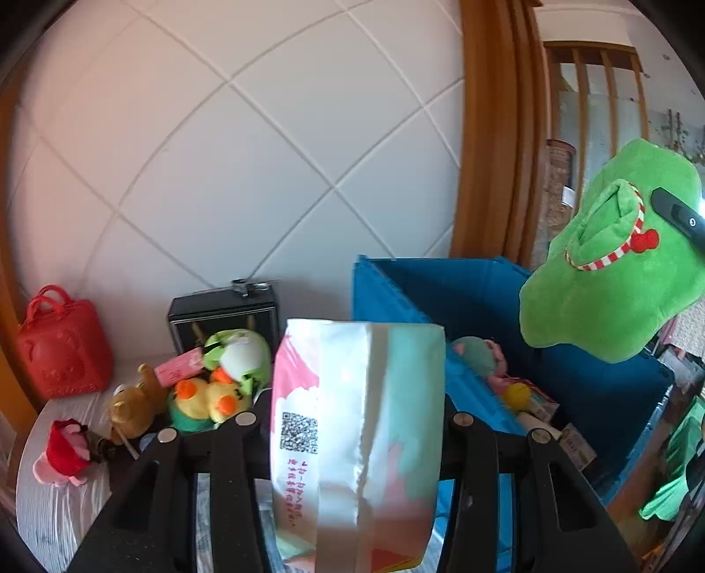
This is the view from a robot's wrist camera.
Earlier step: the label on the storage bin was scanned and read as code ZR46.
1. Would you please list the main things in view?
In view are a wrapped package in a black gripper, a blue bin with items inside, a green plush item, several small plush toys, a red bag-shaped item, a black box and a pale wall.
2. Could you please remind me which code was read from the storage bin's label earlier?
The code was ZR46.
3. For this image, determine the depth of point (126, 371). In mm, please. A rough figure will do.
544
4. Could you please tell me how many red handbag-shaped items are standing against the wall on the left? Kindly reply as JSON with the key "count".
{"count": 1}
5. Find the depth of the pastel foil pouch near (357, 441). In mm, please. A rough figure will do.
64
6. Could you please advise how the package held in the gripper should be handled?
Please hold it gently but securely, as squeezing too hard could crush or tear the soft wrapping.
7. Which of the two, point (423, 164) or point (391, 303), is further from the camera?
point (423, 164)
